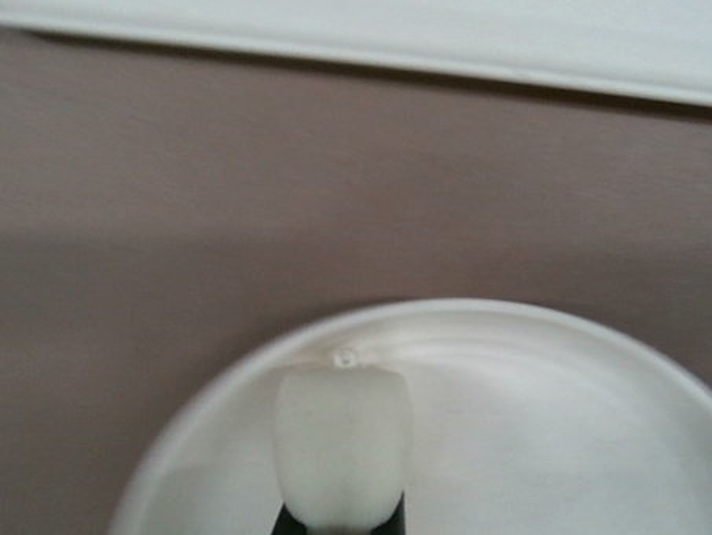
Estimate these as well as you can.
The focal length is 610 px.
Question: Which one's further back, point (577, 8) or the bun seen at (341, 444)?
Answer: point (577, 8)

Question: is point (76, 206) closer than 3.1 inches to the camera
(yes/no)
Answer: no

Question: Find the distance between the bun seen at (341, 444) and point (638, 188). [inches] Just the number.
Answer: 4.4

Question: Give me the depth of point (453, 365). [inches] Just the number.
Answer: 6.8

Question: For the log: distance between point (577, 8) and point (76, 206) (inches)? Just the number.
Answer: 6.1

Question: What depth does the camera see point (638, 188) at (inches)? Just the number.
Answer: 6.8

